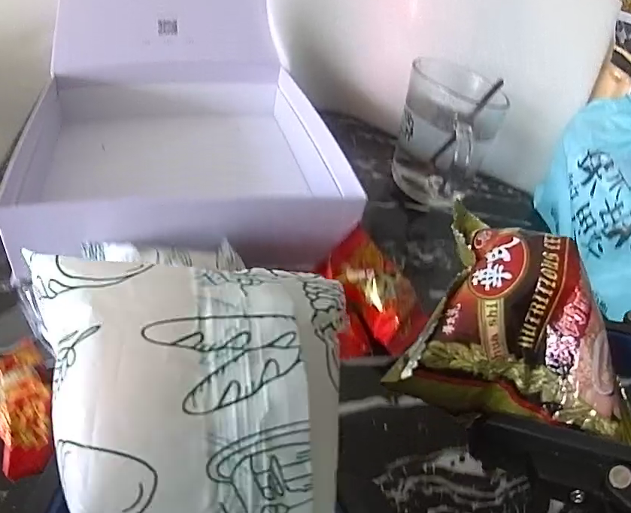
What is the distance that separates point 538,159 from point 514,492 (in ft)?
1.15

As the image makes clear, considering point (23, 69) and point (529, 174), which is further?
point (23, 69)

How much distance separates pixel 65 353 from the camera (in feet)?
0.25

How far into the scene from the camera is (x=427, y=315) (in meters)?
0.31

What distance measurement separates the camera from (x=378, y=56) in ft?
1.47

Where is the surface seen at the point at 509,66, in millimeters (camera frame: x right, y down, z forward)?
(203, -189, 407)

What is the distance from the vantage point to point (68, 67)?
36.4cm

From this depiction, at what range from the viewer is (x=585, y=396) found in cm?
11.0

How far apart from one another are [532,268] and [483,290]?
0.055 feet

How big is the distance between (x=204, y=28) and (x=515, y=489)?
45.7 centimetres

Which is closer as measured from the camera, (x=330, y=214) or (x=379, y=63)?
(x=330, y=214)

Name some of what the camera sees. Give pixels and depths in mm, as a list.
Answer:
- spoon (487, 98): 324 mm
- white curved board (438, 1): 393 mm
- black marble table (438, 483): 219 mm

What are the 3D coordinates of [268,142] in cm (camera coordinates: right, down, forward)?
(-4.1, -10.7, 42.2)

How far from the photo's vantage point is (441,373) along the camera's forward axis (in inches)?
4.68

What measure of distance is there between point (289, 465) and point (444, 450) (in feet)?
0.61

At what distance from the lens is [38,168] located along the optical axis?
30.4 cm

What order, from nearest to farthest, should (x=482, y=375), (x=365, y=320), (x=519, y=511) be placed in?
(x=482, y=375) → (x=519, y=511) → (x=365, y=320)

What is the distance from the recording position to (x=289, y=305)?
95 mm
